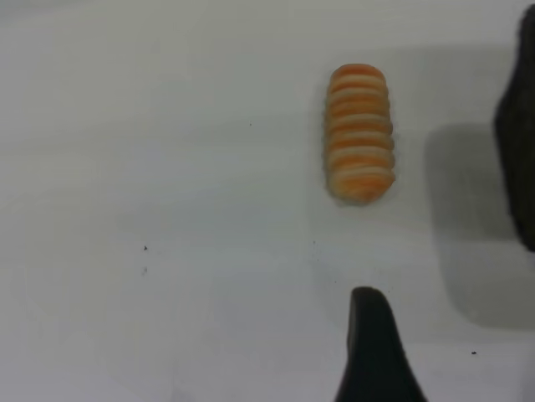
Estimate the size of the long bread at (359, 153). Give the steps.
True size ≈ 14.5 cm
Endpoints: (359, 64), (359, 204)
Size in pixels = 204 - 64 = 140 px
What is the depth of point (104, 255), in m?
0.465
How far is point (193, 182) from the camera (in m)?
0.497
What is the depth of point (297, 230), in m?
0.479
